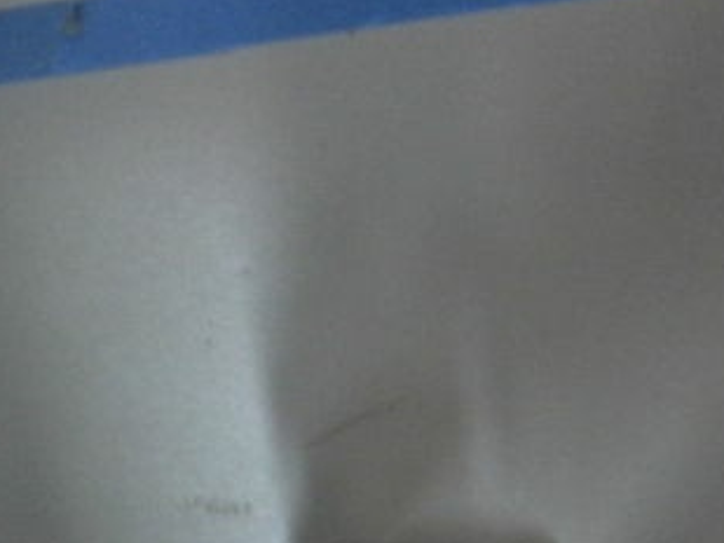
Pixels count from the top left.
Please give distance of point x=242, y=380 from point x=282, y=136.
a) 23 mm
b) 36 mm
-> b
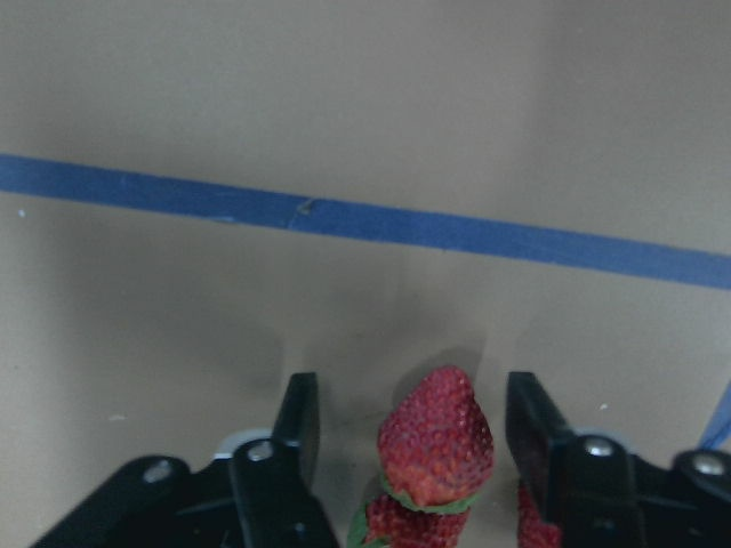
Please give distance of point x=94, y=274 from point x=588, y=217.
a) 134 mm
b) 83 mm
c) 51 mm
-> a
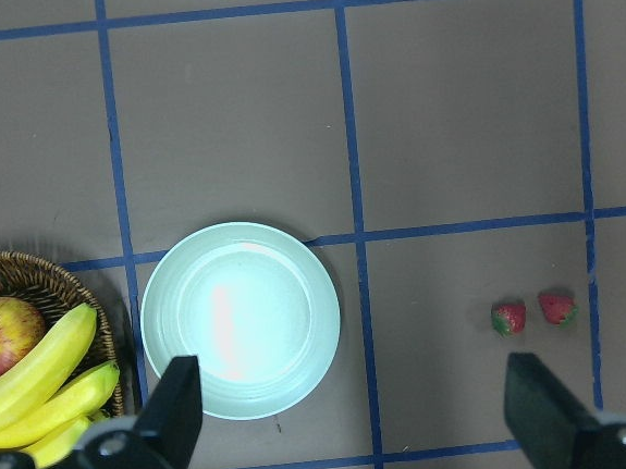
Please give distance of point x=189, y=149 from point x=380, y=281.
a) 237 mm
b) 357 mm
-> a
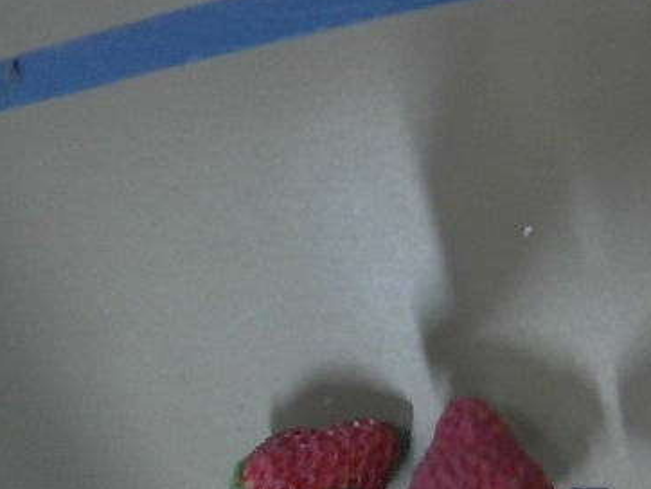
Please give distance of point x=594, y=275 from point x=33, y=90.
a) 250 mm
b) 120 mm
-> b
